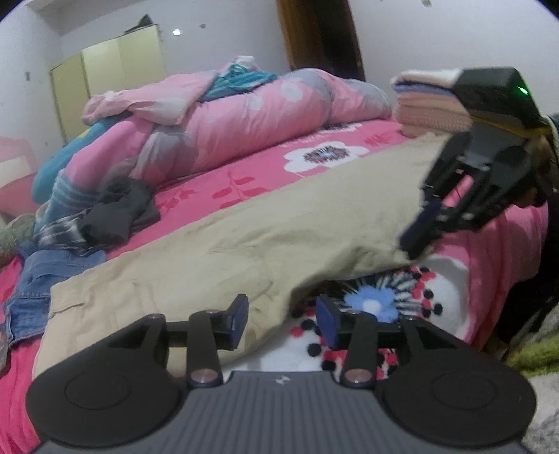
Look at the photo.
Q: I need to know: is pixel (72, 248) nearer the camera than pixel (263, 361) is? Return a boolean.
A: False
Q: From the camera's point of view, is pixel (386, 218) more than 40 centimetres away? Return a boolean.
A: False
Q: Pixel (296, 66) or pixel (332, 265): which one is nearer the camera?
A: Pixel (332, 265)
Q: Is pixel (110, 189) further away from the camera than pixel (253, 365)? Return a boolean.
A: True
